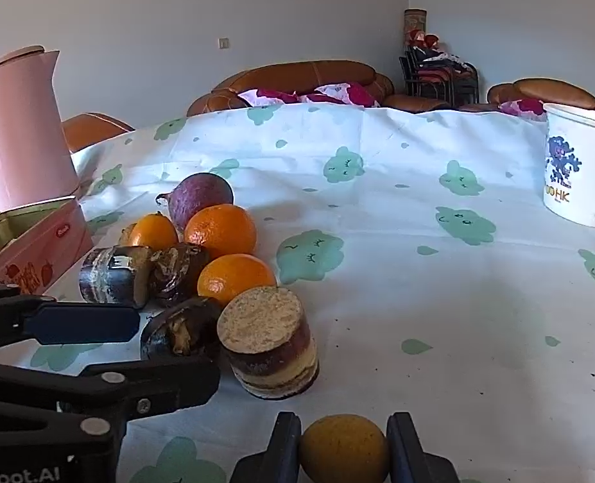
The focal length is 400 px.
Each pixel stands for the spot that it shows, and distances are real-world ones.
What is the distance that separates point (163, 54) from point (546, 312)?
2.902 m

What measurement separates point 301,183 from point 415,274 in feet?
0.632

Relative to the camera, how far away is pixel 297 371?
5.72 inches

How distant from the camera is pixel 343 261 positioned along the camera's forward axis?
239 mm

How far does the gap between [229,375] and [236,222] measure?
10.6 cm

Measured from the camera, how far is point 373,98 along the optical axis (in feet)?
10.420

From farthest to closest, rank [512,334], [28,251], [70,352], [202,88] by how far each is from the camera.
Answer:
[202,88], [28,251], [70,352], [512,334]

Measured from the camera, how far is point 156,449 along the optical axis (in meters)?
0.130

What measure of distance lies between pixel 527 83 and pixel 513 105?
52.8 cm

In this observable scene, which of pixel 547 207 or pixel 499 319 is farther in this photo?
pixel 547 207

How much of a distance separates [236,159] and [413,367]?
362 mm

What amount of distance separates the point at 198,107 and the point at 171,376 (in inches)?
109.63

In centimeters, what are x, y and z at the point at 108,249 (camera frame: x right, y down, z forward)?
(-11.2, 0.0, 21.6)

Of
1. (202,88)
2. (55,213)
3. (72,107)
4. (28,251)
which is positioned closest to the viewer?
(28,251)

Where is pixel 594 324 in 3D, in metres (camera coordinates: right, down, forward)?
(0.158, 0.037, 0.164)

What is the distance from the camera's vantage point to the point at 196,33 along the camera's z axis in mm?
2591

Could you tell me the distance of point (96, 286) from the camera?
0.206m

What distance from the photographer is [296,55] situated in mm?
3233

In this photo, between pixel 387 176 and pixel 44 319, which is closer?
pixel 44 319

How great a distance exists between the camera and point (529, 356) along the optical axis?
0.496ft

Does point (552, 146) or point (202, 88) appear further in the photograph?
point (202, 88)

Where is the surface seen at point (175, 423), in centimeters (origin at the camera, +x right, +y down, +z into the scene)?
(-5.1, 7.1, 14.2)

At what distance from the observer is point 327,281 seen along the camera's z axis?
221mm
